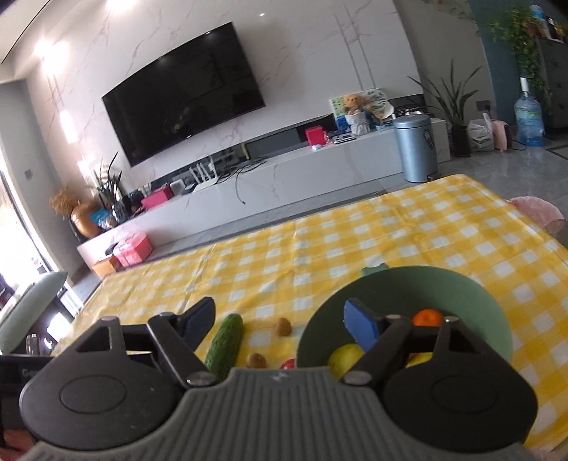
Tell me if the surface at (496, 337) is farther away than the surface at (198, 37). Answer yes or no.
No.

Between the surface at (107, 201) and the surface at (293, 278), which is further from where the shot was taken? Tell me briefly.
The surface at (107, 201), by depth.

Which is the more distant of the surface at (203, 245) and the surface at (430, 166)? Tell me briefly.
The surface at (203, 245), by depth.

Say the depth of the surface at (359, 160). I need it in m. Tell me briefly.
It's about 1.64 m away.

